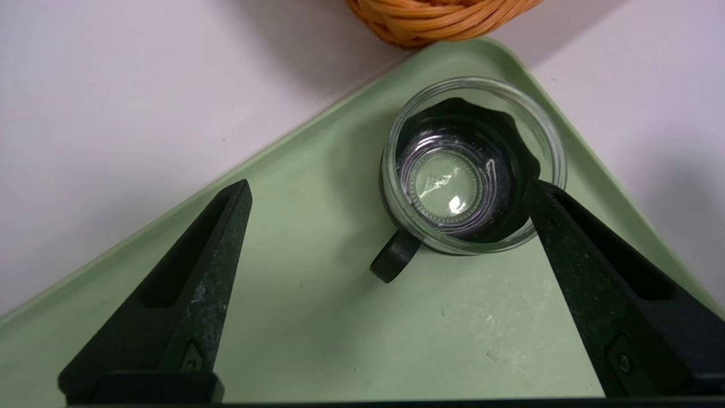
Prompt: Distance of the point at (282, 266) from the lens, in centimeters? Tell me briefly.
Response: The point at (282, 266) is at a depth of 19.2 centimeters.

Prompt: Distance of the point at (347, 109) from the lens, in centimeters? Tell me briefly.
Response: The point at (347, 109) is at a depth of 20.5 centimeters.

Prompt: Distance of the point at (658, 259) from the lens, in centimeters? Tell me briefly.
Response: The point at (658, 259) is at a depth of 19.9 centimeters.

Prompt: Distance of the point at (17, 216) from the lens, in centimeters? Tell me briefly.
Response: The point at (17, 216) is at a depth of 19.1 centimeters.

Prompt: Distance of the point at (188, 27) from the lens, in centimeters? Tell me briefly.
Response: The point at (188, 27) is at a depth of 21.3 centimeters.

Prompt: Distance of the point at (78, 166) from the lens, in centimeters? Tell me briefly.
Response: The point at (78, 166) is at a depth of 19.7 centimeters.

